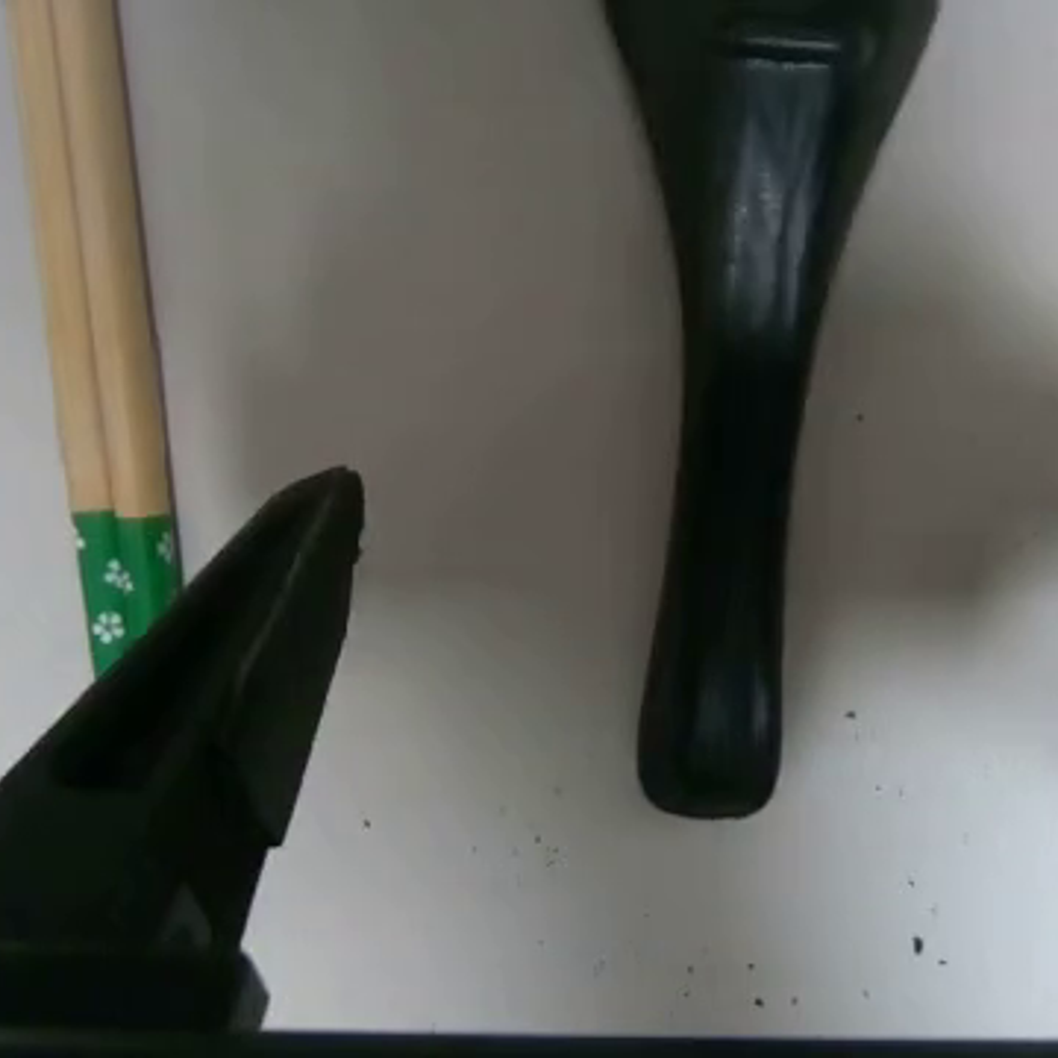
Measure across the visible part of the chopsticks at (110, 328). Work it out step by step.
Real size ≈ 1.5 cm
Endpoints: (47, 336), (152, 323)
Apparent size = sqrt((152 - 47)^2 + (336 - 323)^2) = 106 px
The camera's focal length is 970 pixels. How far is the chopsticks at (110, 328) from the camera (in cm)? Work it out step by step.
Distance from the camera = focal length * real size / apparent size = 970 * 1.5 / 106 = 13.7 cm
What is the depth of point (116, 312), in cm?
13.7
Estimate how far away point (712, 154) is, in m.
0.12
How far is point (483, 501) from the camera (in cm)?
14.7
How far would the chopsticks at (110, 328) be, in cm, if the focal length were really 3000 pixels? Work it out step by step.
Distance from the camera = focal length * real size / apparent size = 3000 * 1.5 / 106 = 42.5 cm
